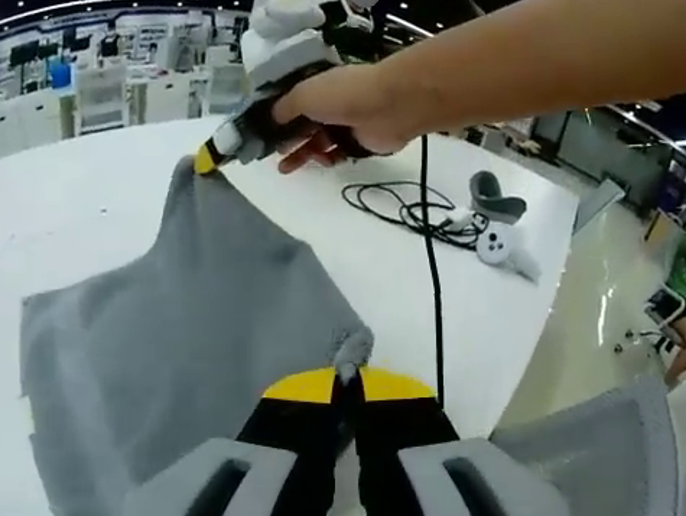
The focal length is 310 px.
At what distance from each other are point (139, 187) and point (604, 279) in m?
3.46

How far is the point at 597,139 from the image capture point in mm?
4204

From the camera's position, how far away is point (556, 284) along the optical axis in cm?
49.9

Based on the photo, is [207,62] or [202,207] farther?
[207,62]

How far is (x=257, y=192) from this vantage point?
0.57 meters

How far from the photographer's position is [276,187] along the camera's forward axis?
1.990ft

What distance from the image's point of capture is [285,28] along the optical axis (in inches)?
7.39

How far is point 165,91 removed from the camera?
2.02 meters

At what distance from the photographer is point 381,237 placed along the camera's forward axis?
0.52 m

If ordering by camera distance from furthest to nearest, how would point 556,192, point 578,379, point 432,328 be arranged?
point 578,379, point 556,192, point 432,328

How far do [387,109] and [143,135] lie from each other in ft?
2.98

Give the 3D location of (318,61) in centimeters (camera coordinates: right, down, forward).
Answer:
(-2.1, -15.2, 20.3)

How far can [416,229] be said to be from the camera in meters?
0.56

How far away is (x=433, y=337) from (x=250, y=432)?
315mm

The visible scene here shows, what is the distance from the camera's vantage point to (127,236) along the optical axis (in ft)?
1.24

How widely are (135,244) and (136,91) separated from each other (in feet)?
8.21

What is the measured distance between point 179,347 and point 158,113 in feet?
8.89

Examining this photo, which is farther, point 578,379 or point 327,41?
point 578,379

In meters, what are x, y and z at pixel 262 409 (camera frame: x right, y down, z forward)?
(-0.025, 0.046, 0.082)

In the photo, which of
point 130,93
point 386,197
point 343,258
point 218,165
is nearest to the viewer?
point 218,165

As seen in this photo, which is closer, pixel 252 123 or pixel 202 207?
pixel 252 123

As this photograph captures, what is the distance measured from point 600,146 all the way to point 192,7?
8587 mm

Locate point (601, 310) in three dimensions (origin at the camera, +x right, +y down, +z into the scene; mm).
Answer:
(2097, 495, 1822)
